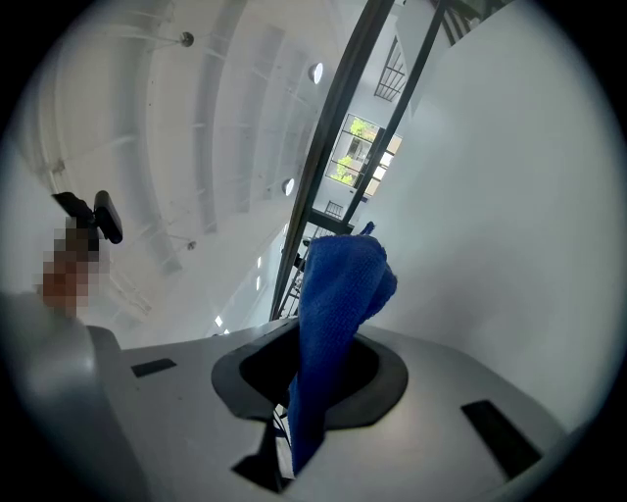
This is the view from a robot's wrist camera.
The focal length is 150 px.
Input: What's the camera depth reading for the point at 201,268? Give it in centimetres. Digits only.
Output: 353
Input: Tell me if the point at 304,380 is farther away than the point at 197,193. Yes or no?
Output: no
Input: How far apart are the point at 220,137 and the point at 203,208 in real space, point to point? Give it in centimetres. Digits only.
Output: 191
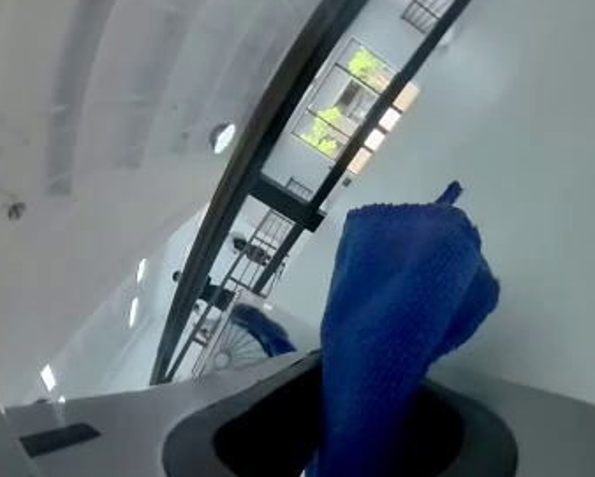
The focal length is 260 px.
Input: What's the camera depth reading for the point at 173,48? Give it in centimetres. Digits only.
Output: 390
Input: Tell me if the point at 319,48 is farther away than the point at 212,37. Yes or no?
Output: no
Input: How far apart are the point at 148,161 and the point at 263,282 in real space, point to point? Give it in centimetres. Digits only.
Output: 544
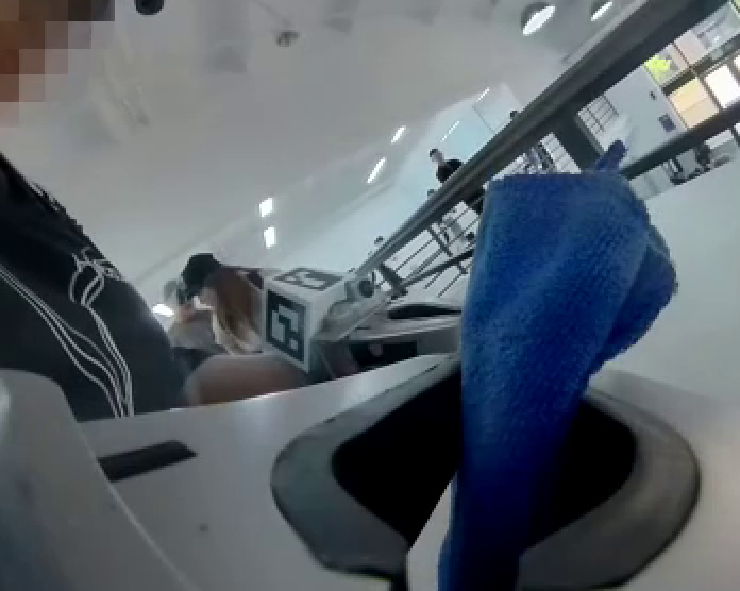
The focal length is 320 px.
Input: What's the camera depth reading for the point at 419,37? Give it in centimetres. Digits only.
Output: 400
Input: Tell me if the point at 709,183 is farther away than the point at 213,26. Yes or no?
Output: no
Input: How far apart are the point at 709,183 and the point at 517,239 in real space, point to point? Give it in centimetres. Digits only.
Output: 46
